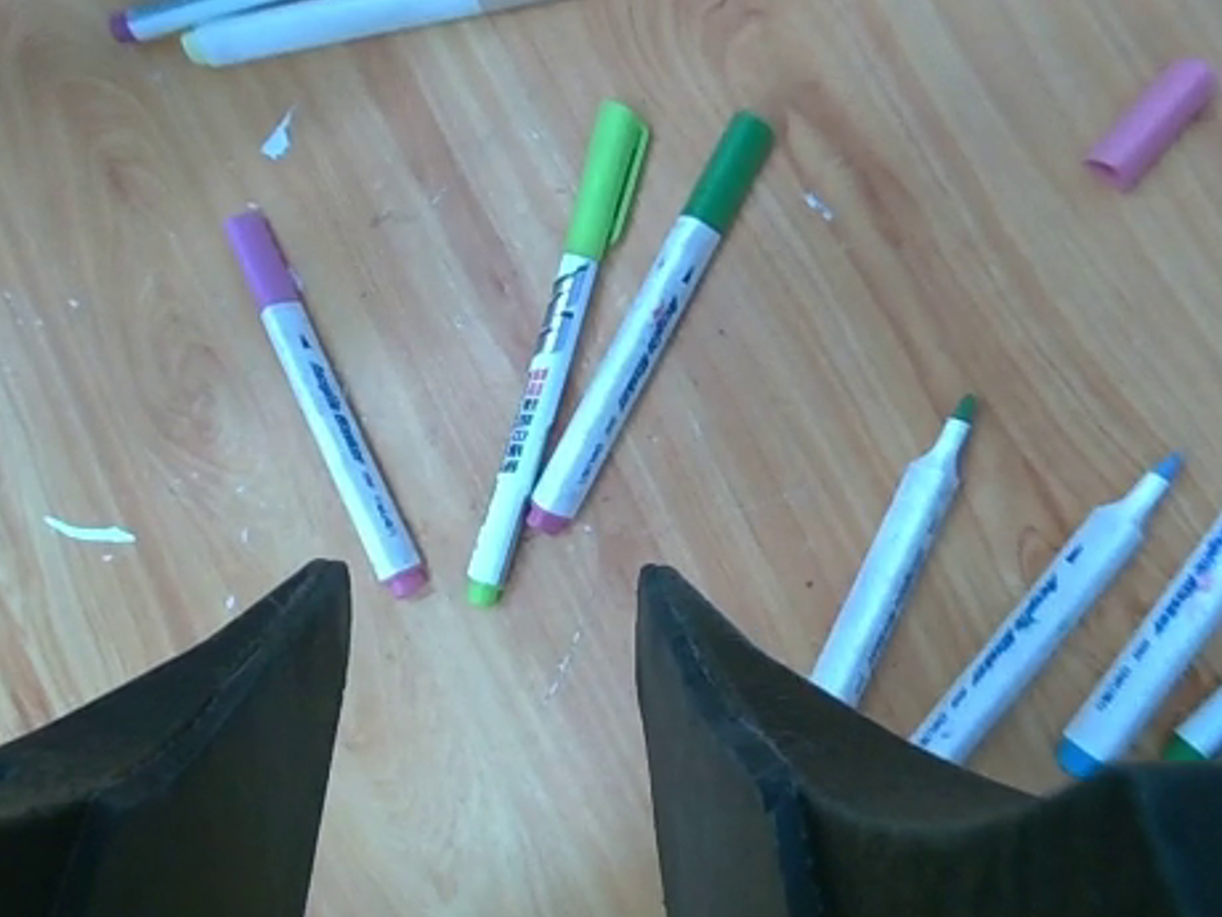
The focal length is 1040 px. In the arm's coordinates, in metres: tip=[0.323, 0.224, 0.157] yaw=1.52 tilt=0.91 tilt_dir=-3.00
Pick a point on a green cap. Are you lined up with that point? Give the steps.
Green cap: pixel (721, 190)
Spot straight below the gripper: (631, 536)
Gap right in the picture: about 0.025 m
Gap up in the picture: about 0.091 m
Picture right, in the arm's axes = (cos(yaw), sin(yaw)) = (cos(1.52), sin(1.52)) = (0.051, 0.999)
Picture up, in the arm's axes = (-sin(yaw), cos(yaw)) = (-0.999, 0.051)
Move = gap right * picture right + gap up * picture up = 0.025 * (0.051, 0.999) + 0.091 * (-0.999, 0.051) = (-0.090, 0.030) m
Target = tip + move = (0.323, 0.224) + (-0.090, 0.030) = (0.233, 0.254) m
Distance to move = sqrt((-0.090)^2 + 0.030^2) = 0.095 m
Lined up (within 0.02 m)? 0.095 >= 0.02, so no
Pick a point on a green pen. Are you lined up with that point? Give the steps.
Green pen: pixel (614, 158)
Spot straight below the gripper: (631, 536)
Gap right in the picture: about -0.002 m
Gap up in the picture: about 0.101 m
Picture right, in the arm's axes = (cos(yaw), sin(yaw)) = (cos(1.52), sin(1.52)) = (0.051, 0.999)
Picture up, in the arm's axes = (-sin(yaw), cos(yaw)) = (-0.999, 0.051)
Move = gap right * picture right + gap up * picture up = -0.002 * (0.051, 0.999) + 0.101 * (-0.999, 0.051) = (-0.101, 0.003) m
Target = tip + move = (0.323, 0.224) + (-0.101, 0.003) = (0.222, 0.227) m
Distance to move = sqrt((-0.101)^2 + 0.003^2) = 0.101 m
Lined up (within 0.02 m)? 0.101 >= 0.02, so no
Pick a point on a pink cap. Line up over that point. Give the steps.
Pink cap: pixel (1183, 91)
Spot straight below the gripper: (631, 536)
Gap right in the picture: about 0.133 m
Gap up in the picture: about 0.107 m
Picture right, in the arm's axes = (cos(yaw), sin(yaw)) = (cos(1.52), sin(1.52)) = (0.051, 0.999)
Picture up, in the arm's axes = (-sin(yaw), cos(yaw)) = (-0.999, 0.051)
Move = gap right * picture right + gap up * picture up = 0.133 * (0.051, 0.999) + 0.107 * (-0.999, 0.051) = (-0.100, 0.138) m
Target = tip + move = (0.323, 0.224) + (-0.100, 0.138) = (0.223, 0.362) m
Distance to move = sqrt((-0.100)^2 + 0.138^2) = 0.170 m
Lined up before the move (within 0.02 m)? 0.170 >= 0.02, so no
